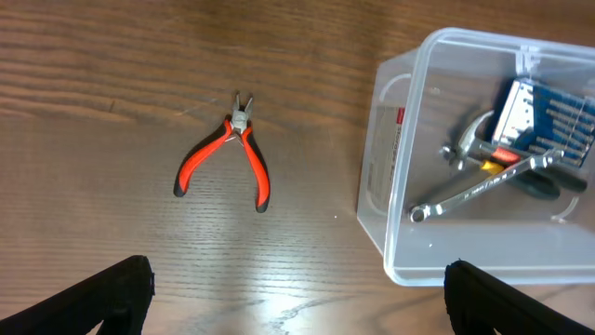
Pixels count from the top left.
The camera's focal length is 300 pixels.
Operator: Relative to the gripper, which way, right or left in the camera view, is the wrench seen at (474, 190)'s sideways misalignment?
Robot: Right.
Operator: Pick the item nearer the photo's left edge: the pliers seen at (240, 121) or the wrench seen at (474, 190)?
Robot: The pliers.
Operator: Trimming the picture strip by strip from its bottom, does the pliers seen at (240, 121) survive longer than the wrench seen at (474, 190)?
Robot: Yes.
